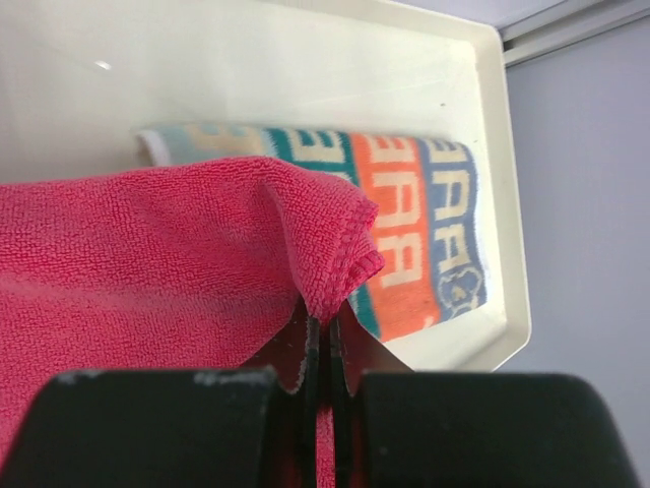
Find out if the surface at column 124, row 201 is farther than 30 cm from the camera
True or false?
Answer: false
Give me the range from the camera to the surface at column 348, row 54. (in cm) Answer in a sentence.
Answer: The surface at column 348, row 54 lies at roughly 24.8 cm from the camera.
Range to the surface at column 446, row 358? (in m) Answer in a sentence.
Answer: Relative to the camera, the surface at column 446, row 358 sits at a depth of 0.329 m.
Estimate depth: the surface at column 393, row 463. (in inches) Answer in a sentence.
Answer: The depth of the surface at column 393, row 463 is 1.2 in.
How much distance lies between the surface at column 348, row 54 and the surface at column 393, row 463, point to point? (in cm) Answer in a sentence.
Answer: The straight-line distance between the surface at column 348, row 54 and the surface at column 393, row 463 is 25.8 cm.
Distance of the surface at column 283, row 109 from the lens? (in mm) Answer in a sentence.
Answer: Relative to the camera, the surface at column 283, row 109 sits at a depth of 217 mm.
